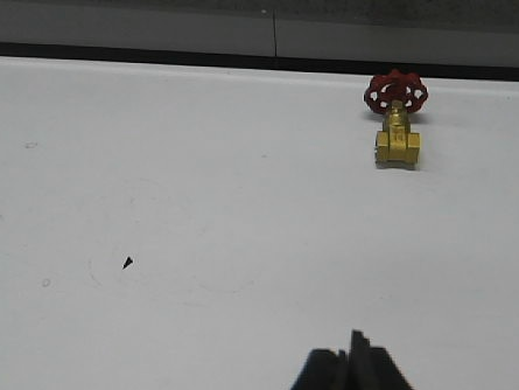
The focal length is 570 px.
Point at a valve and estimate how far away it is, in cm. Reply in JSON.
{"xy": [395, 93], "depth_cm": 47.2}
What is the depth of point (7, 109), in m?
0.481
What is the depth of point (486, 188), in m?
0.448
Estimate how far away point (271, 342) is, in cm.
35.5
